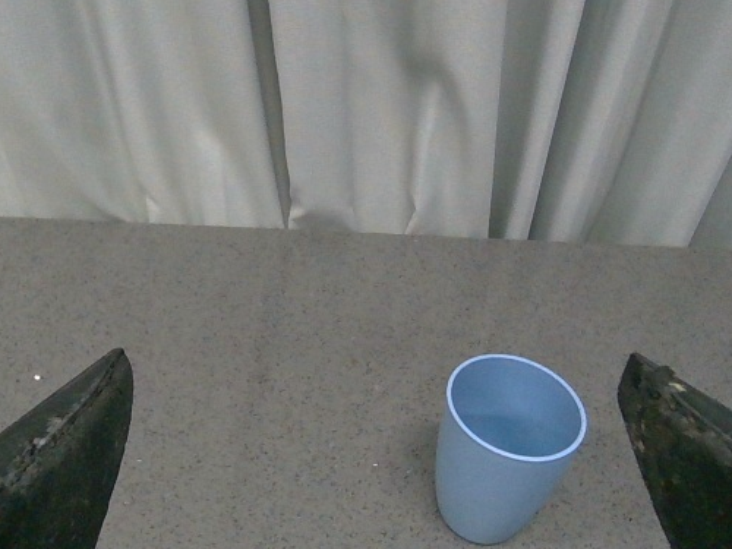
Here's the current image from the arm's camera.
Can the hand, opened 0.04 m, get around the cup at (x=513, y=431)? no
